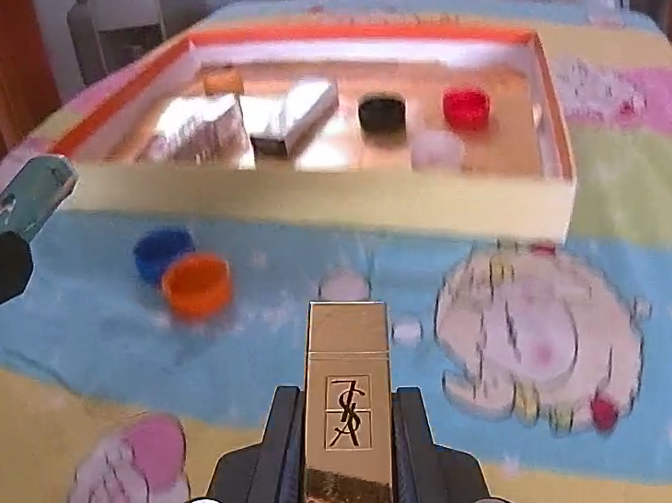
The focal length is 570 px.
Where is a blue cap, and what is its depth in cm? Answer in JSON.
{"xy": [161, 255], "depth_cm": 25.6}
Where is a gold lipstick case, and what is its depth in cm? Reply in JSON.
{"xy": [346, 427], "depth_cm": 10.5}
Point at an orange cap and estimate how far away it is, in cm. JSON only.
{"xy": [198, 283], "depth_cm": 24.3}
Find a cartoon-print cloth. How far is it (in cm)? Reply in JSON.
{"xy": [547, 345], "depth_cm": 20.9}
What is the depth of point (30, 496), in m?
0.17
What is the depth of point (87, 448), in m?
0.18
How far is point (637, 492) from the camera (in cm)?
15.6
